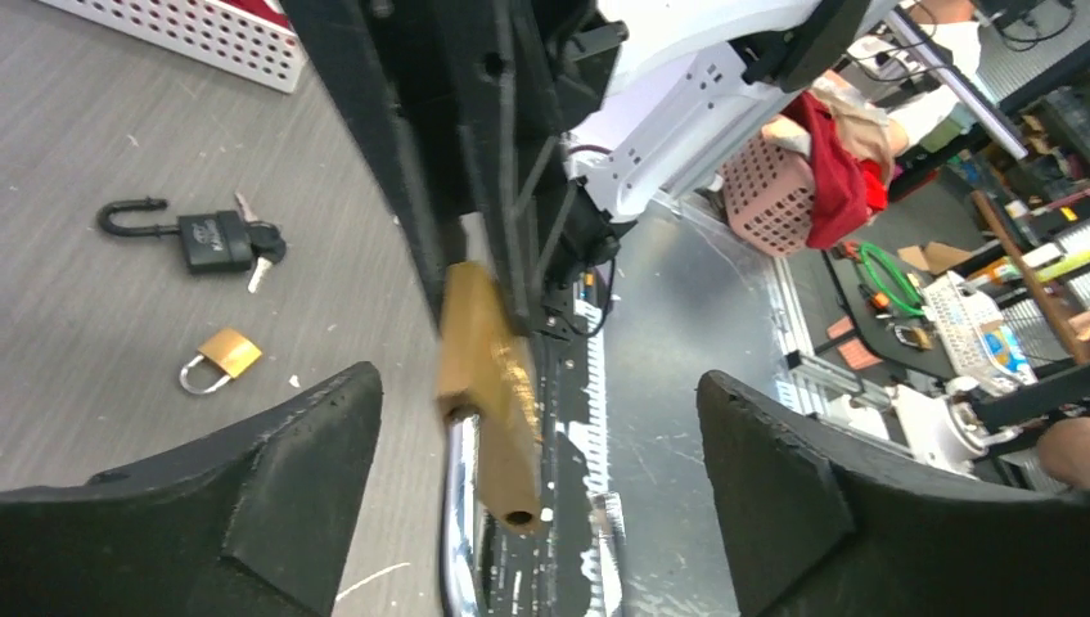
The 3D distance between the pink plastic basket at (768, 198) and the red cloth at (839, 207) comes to 11.5 cm.
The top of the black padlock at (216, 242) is 2.9 cm above the tabletop.
